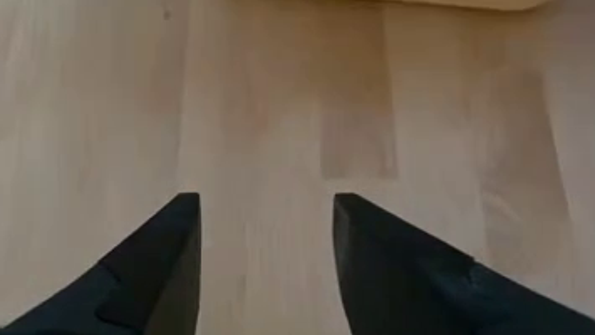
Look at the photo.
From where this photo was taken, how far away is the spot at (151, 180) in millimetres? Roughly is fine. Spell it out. three hundred thirty millimetres
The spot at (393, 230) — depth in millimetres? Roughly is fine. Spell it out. eighty-nine millimetres
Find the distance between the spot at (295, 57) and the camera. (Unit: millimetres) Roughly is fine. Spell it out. three hundred fifty-six millimetres
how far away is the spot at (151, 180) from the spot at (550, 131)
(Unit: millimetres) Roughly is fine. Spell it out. two hundred thirty-nine millimetres
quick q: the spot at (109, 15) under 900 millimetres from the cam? yes
